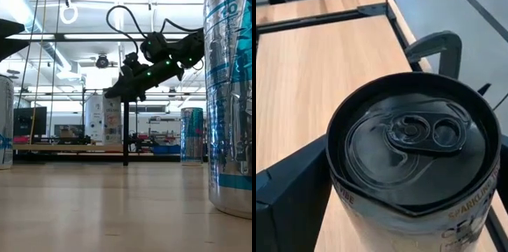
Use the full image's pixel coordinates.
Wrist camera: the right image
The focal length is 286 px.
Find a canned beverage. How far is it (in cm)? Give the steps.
Location: (411, 154)
Opposite edges: (328, 161), (499, 161)
Size in the image = 499 - 328 = 171 px
True size ≈ 5.1 cm
Depth = focal length · true size / size in the image = 286 · 5.1 / 171 = 8.5 cm
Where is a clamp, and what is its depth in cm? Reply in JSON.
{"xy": [439, 50], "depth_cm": 41.5}
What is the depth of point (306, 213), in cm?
7.9
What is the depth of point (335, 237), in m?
0.22
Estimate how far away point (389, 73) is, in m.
0.35
